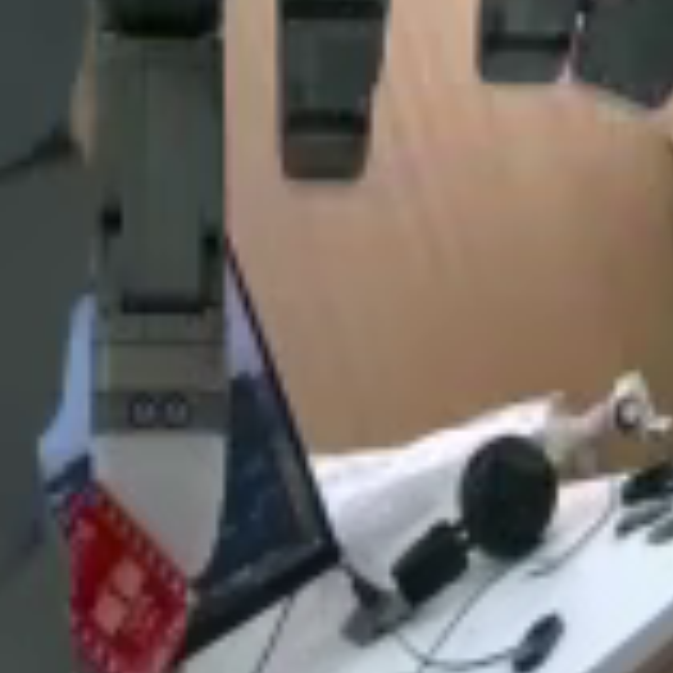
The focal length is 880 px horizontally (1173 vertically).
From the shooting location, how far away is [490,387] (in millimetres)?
2920

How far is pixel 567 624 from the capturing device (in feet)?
2.413

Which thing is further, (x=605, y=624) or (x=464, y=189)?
(x=464, y=189)

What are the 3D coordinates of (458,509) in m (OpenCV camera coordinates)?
(0.154, 0.167, 1.120)

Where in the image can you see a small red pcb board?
(124,599)

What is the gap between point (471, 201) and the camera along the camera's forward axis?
3046mm

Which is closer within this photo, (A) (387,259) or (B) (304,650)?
(B) (304,650)

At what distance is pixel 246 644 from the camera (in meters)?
1.135

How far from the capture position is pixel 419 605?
39.21 inches

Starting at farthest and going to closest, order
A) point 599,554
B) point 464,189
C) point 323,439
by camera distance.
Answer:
point 464,189, point 323,439, point 599,554

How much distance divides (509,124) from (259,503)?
245.7 centimetres

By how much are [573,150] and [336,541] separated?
2.579m

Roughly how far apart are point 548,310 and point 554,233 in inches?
8.88

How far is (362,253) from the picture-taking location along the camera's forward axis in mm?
2822

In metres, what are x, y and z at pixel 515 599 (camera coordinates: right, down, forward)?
(0.176, 0.196, 0.865)

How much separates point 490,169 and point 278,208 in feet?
2.676

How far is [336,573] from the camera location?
107.3 centimetres

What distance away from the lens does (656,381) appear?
322.7 centimetres
